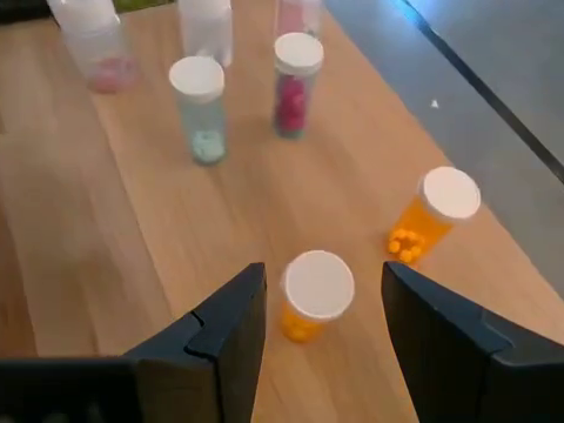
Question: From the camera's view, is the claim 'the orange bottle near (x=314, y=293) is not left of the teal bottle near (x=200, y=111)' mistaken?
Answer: No

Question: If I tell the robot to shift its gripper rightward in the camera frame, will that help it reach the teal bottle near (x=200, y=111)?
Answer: No

